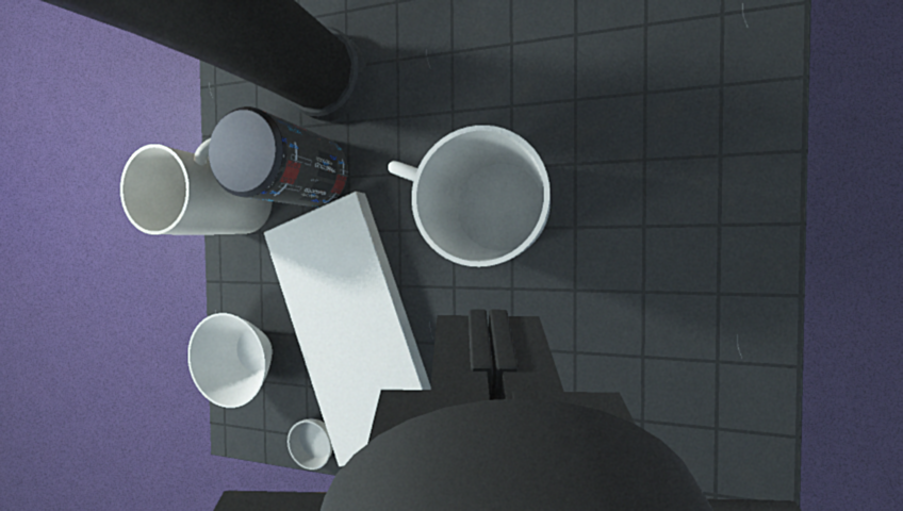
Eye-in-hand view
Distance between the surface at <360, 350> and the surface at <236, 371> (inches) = 7 inches
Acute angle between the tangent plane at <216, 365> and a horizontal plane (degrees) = 57°
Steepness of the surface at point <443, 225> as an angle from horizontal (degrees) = 87°
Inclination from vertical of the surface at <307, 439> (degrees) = 90°
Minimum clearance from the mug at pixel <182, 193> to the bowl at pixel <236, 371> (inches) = 3 inches
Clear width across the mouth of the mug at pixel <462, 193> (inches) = 4 inches
